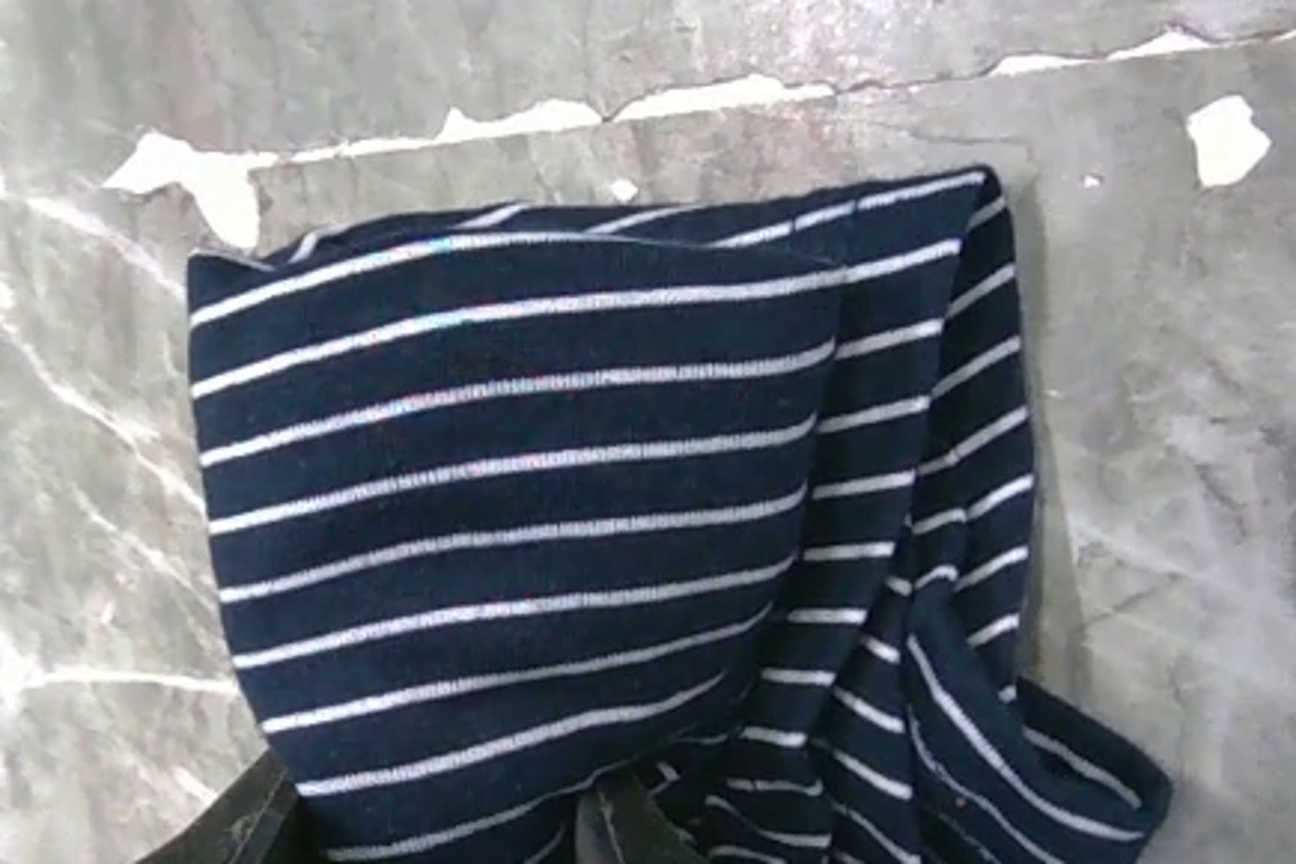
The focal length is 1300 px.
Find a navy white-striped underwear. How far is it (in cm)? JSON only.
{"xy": [618, 445], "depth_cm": 11.5}
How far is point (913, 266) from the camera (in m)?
0.121
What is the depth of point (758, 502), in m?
0.118
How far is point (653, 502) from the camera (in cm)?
11.6
